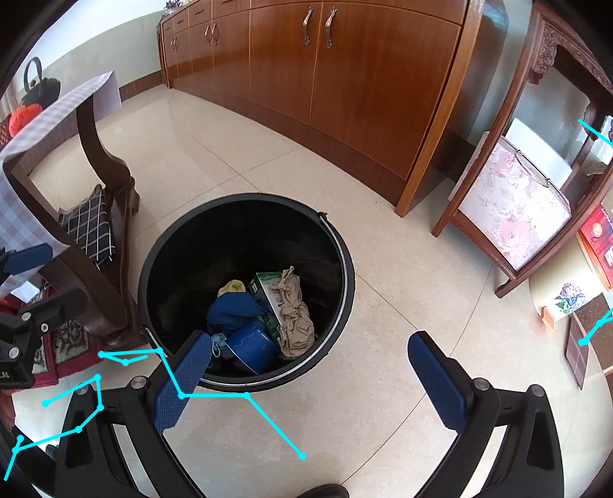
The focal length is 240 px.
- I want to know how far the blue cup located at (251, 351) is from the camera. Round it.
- I'd say 30 cm.
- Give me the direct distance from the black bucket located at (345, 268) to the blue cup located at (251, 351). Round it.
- My estimate is 18 cm.
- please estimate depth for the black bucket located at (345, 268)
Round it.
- I'd estimate 24 cm.
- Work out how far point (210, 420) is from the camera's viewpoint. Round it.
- It's 33 cm away.
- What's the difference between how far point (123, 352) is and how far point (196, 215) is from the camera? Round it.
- Something like 9 cm.
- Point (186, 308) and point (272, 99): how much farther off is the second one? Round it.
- 42 cm farther.
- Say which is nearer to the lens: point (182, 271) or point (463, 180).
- Point (182, 271) is closest.
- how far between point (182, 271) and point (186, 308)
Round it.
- Around 6 cm.
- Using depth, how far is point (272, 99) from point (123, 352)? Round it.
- Around 94 cm, point to point.
